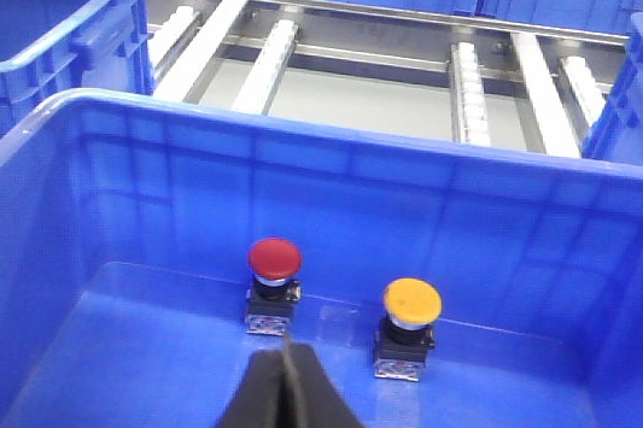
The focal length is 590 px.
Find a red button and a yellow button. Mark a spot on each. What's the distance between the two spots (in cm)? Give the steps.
Red button: at (273, 256), depth ≈ 42.9 cm
Yellow button: at (413, 300), depth ≈ 40.3 cm
Gap across the image ≈ 9.9 cm
Depth gap = 42.9 - 40.3 = 2.6 cm
Distance = sqrt(gap across the image^2 + depth gap^2) = sqrt(9.9^2 + 2.6^2) = 10.2 cm
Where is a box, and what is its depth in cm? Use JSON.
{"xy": [70, 345], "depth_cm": 45.3}
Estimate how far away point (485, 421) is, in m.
0.425
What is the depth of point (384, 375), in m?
0.446
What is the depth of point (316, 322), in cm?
48.4
